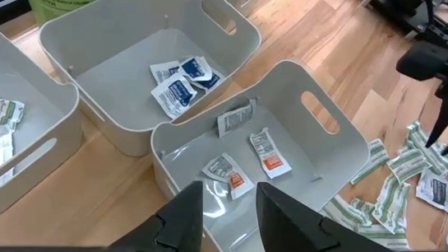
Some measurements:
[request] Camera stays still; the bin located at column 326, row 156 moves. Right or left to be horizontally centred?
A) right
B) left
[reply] B
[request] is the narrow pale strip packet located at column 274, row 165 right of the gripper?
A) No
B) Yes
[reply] B
